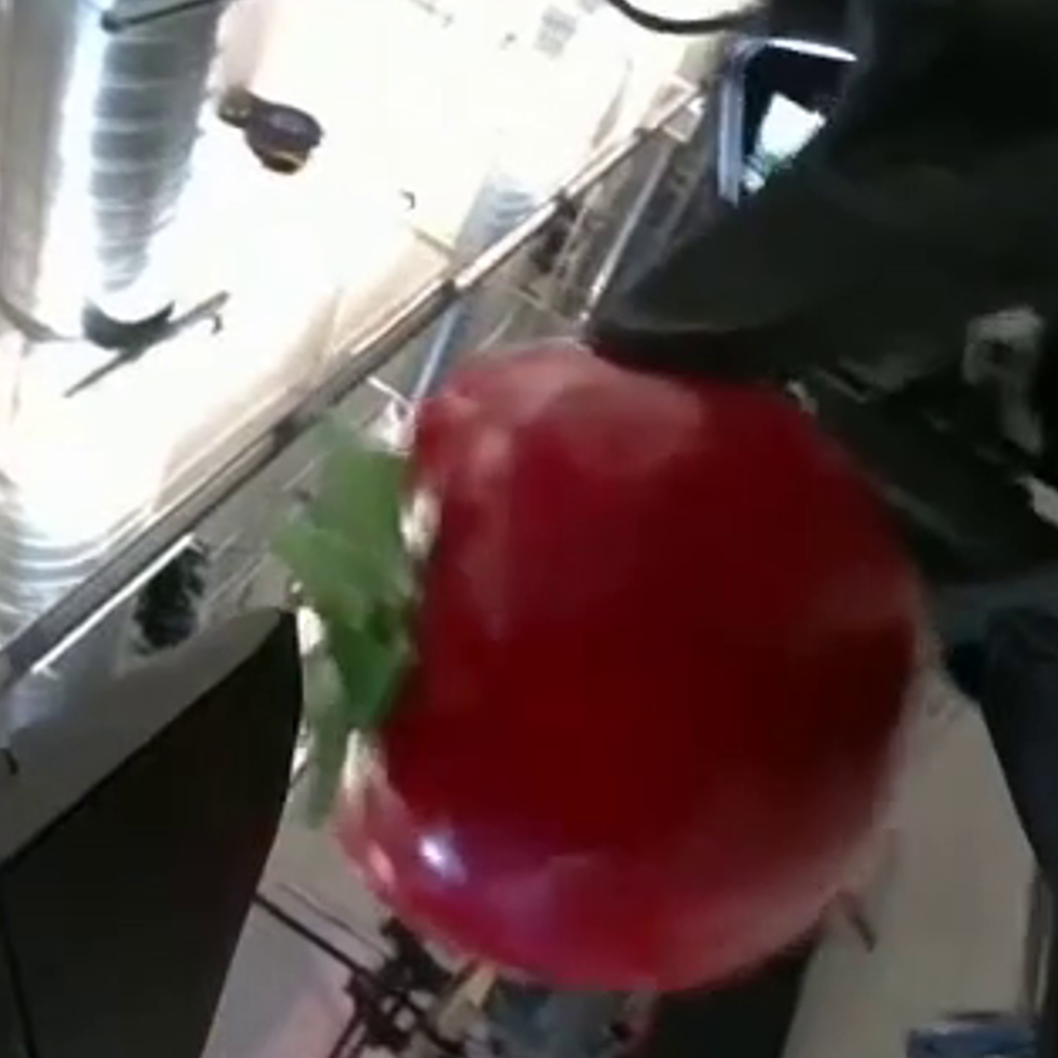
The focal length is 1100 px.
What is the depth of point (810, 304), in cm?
11.8
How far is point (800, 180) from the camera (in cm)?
12.8
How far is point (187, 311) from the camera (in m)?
3.50
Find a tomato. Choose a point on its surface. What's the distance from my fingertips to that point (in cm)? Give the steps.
Where the fingertips would meet: pixel (657, 664), depth ~ 11.0 cm
Tomato: pixel (611, 796), depth ~ 8.8 cm
Forward = object depth - fingertip depth = 8.8 - 11.0 = -2.2 cm
Right of the fingertips ~ -0.6 cm
Down from the fingertips ~ 0.7 cm
Total distance = sqrt(forward**2 + right**2 + down**2) = sqrt((-2.2)**2 + (-0.6)**2 + 0.7**2) = 2.4 cm
